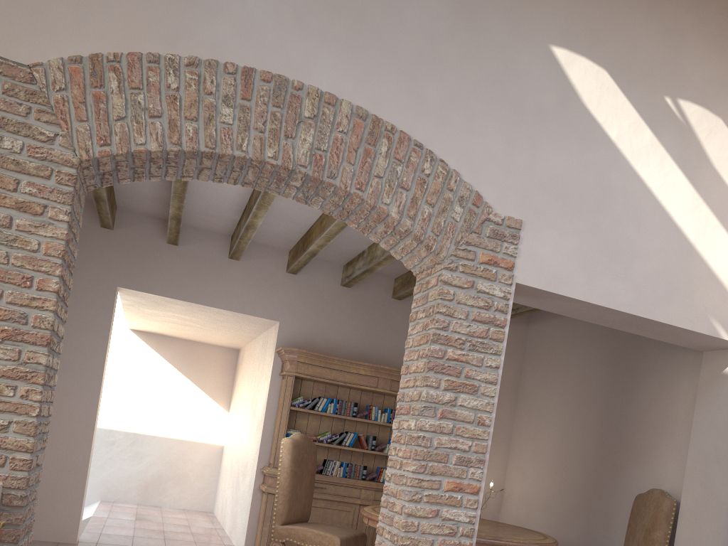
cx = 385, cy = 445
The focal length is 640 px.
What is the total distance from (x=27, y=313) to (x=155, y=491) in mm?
6049

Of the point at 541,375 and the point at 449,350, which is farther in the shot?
the point at 541,375

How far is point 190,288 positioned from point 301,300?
3.32ft

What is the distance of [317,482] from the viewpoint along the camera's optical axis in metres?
5.96

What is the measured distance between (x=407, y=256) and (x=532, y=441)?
3390mm

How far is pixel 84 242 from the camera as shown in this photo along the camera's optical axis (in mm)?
5438

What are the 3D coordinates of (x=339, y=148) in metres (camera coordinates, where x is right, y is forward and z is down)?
(-0.23, 3.18, -1.47)

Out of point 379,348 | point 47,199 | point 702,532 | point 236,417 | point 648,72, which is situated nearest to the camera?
point 47,199

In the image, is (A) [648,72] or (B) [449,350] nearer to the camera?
(B) [449,350]

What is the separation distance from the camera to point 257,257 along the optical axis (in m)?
5.93

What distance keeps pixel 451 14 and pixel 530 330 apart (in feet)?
12.7

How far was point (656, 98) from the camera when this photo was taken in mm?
3842

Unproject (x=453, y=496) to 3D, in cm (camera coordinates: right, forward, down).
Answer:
(37, 349, 28)

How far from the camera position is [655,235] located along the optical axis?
12.8ft

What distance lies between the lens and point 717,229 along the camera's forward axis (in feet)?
13.3

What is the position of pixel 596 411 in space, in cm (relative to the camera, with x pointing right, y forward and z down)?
(186, 569, -29)

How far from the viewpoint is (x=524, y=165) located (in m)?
3.56

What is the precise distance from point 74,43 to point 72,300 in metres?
3.00

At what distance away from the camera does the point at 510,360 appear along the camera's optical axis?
690 cm

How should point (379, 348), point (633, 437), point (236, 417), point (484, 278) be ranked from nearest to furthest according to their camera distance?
point (484, 278) < point (633, 437) < point (379, 348) < point (236, 417)

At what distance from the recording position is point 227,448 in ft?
27.3

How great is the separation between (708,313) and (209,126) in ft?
10.2
